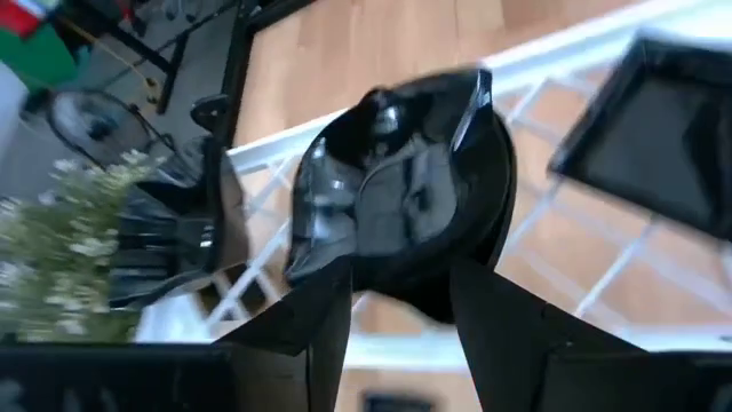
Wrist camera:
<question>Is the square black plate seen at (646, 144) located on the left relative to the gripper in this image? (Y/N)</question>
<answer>N</answer>
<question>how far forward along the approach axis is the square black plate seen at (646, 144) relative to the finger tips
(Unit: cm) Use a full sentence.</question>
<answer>The approach depth from the fingertips to the square black plate seen at (646, 144) is about 3.2 centimetres.</answer>
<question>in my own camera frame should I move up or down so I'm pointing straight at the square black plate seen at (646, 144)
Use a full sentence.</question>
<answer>In the wrist camera image, pointing straight at the square black plate seen at (646, 144) requires the gripper to move up.</answer>
